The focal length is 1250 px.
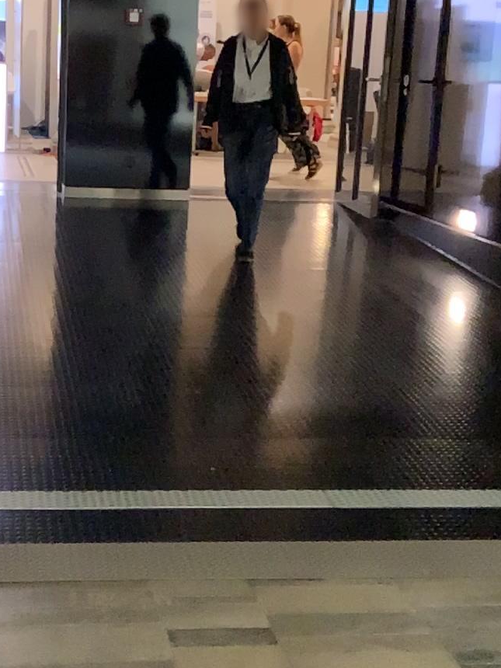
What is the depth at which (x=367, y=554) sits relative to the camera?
406 centimetres

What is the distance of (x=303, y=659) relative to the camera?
3299 mm

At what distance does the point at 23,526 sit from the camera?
4037mm

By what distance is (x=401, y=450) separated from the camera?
492cm

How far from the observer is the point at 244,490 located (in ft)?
14.6
